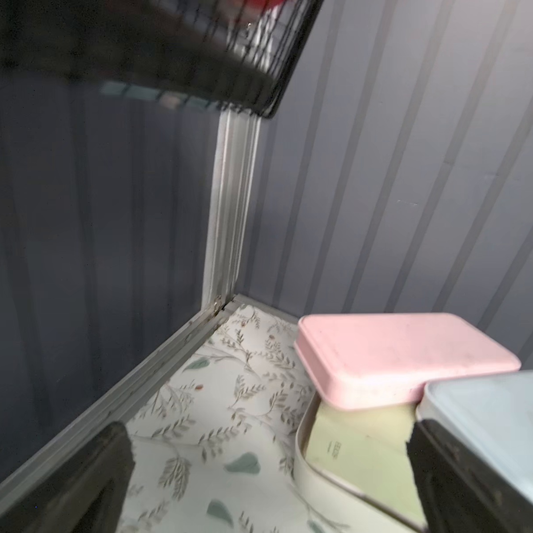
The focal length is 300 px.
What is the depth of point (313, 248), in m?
0.457
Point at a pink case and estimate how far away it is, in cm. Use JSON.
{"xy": [371, 358], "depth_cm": 23.1}
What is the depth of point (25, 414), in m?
0.255
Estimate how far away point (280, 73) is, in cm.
15.2
